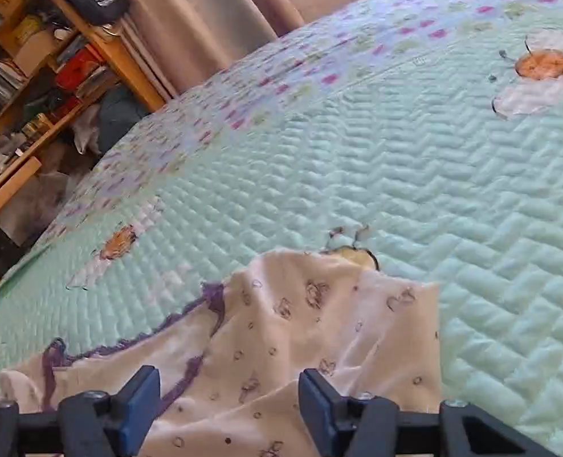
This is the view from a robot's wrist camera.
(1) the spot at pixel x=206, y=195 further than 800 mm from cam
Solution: Nope.
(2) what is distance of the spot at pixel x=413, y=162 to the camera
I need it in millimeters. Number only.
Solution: 332
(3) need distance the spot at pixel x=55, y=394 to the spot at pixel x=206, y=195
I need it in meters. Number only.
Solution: 0.300
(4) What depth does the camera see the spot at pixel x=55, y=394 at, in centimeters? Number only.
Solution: 33.1
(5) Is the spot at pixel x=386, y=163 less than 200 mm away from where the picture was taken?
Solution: Nope.
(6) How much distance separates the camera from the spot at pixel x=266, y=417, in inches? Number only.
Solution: 7.8
